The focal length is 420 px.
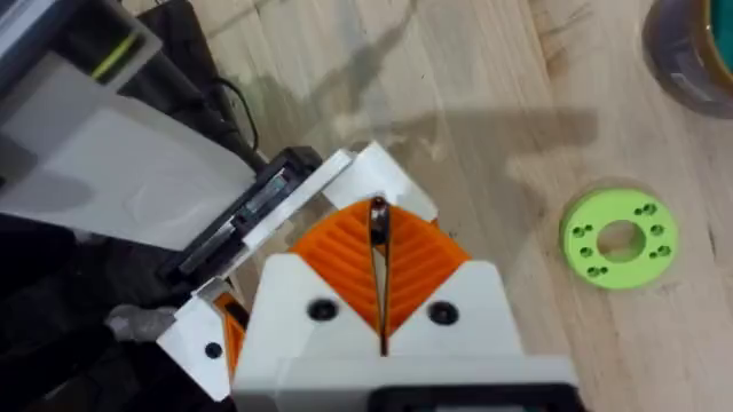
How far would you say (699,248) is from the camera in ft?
1.16

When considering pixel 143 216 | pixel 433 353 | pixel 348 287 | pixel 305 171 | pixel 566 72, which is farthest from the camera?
pixel 566 72

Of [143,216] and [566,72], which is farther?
[566,72]

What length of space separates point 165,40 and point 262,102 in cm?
10.4

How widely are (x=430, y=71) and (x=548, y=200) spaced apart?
153 mm

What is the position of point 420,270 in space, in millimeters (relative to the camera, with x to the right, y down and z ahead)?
(15, 22, 131)

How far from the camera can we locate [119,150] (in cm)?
15.0

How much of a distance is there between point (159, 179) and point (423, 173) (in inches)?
9.85

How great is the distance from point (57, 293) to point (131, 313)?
0.949 ft

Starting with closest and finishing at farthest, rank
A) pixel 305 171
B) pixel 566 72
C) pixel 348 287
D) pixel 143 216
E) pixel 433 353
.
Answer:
1. pixel 433 353
2. pixel 348 287
3. pixel 143 216
4. pixel 305 171
5. pixel 566 72

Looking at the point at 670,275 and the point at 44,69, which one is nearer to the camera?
the point at 44,69

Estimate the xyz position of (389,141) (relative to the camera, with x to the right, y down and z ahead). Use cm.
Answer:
(1.7, -5.4, 38.3)

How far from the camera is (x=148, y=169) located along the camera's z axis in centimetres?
16.5

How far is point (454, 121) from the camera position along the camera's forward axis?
36.9cm

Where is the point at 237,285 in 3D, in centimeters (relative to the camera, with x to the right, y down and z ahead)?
(-13.9, 8.9, 43.6)

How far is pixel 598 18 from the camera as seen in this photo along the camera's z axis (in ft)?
1.09

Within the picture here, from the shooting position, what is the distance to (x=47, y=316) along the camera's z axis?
1.29 metres

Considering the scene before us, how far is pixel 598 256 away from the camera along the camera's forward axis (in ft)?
1.14

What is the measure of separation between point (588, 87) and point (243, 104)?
11.95 inches

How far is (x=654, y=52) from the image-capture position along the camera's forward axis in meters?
0.32

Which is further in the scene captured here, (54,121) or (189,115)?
(189,115)

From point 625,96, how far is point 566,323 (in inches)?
8.08

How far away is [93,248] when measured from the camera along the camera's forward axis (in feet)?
3.99
